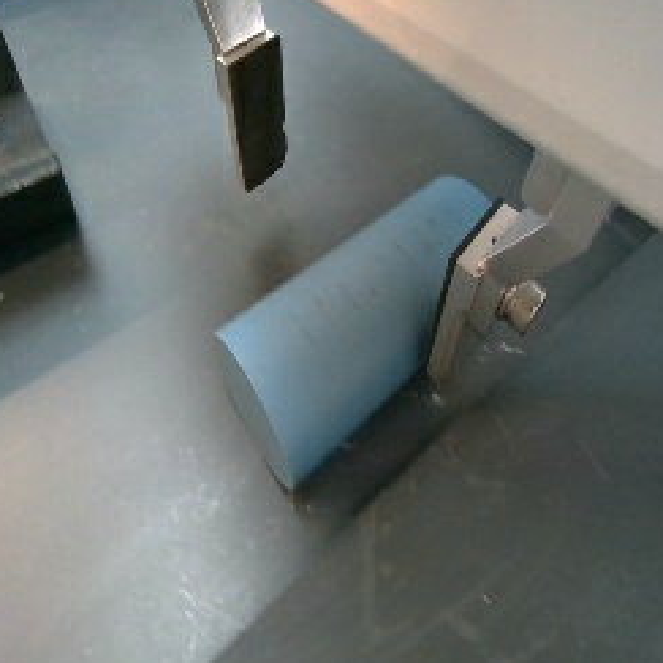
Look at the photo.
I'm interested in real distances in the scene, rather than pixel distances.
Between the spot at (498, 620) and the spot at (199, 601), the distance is 76 mm.
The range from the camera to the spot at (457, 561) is 89 mm.
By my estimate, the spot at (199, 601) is 112 mm from the camera.
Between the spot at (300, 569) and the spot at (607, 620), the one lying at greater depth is the spot at (300, 569).
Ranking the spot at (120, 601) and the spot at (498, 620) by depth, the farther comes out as the spot at (120, 601).
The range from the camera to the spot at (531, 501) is 94 mm.
